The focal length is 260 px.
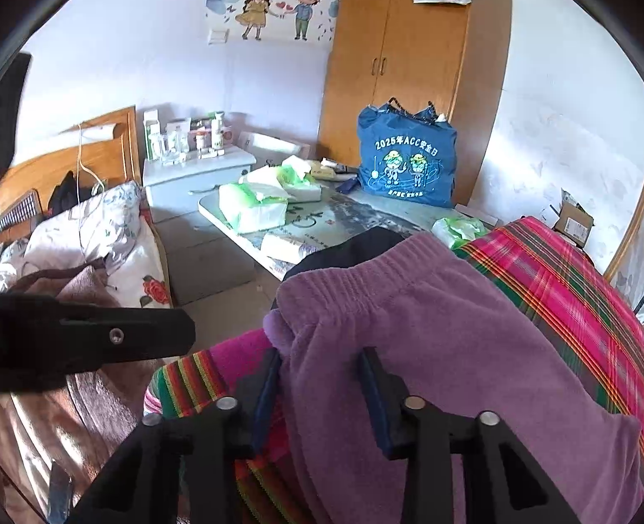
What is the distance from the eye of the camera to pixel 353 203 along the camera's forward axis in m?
0.614

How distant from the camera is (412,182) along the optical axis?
636mm

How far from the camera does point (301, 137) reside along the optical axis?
141.4cm

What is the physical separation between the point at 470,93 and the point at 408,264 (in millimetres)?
1140

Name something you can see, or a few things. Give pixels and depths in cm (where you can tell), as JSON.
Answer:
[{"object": "cluttered table", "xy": [323, 219], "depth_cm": 51.9}, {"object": "striped plaid blanket", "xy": [573, 278]}, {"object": "purple fleece pants", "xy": [427, 328], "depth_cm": 12.0}, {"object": "blue tote bag", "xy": [406, 157], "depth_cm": 60.2}]

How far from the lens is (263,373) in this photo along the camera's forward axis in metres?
0.090

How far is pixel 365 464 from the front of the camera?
76 millimetres

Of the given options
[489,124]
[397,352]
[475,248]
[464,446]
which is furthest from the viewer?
[489,124]

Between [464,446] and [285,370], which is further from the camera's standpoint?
[285,370]

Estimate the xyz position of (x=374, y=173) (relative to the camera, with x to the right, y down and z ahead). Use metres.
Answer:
(0.138, -0.237, 0.648)

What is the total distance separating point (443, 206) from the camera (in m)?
0.683

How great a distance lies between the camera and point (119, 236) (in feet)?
1.894

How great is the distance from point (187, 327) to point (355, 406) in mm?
75

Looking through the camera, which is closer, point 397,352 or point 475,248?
point 397,352

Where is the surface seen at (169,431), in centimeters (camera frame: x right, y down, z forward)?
(-4.8, 5.1, 5.6)

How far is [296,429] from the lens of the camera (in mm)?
87

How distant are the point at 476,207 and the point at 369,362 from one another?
5.168ft
